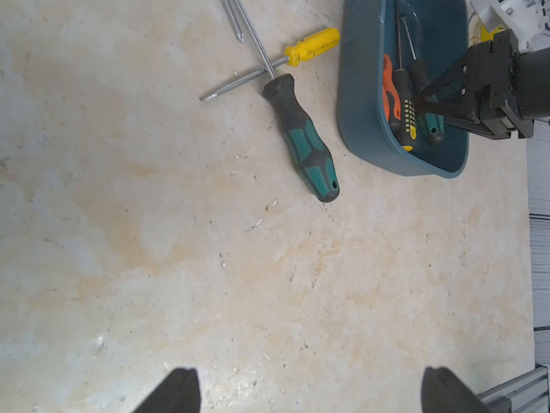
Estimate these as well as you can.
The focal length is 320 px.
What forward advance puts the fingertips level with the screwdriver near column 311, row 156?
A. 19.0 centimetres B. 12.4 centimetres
A
